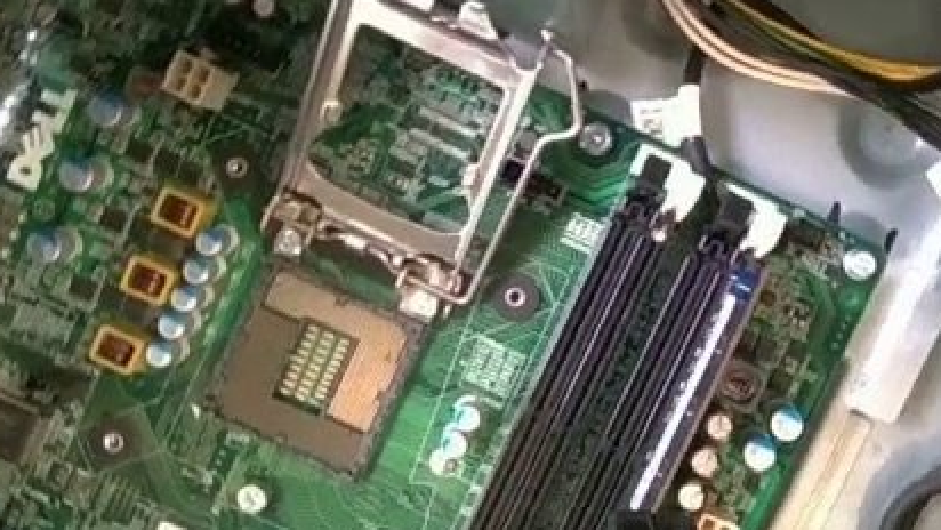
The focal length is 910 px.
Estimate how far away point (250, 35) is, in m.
0.215
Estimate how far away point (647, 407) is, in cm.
22.0
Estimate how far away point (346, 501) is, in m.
0.226
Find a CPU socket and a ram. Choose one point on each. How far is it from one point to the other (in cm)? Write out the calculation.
CPU socket: pixel (327, 364), depth ≈ 22.3 cm
Ram: pixel (697, 364), depth ≈ 20.4 cm
Gap across the image ≈ 8.9 cm
Depth gap = 22.3 - 20.4 = 1.9 cm
Total distance = √(gap across the image² + depth gap²) = √(8.9² + 1.9²) = 9.1 cm
